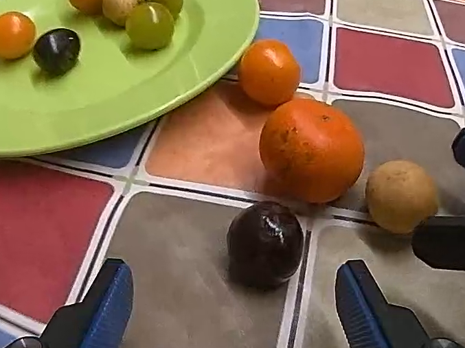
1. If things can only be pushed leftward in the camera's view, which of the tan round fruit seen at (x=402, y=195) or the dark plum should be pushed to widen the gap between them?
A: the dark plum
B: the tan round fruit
A: the dark plum
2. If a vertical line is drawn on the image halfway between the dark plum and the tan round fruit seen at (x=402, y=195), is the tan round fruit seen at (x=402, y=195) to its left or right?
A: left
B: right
B: right
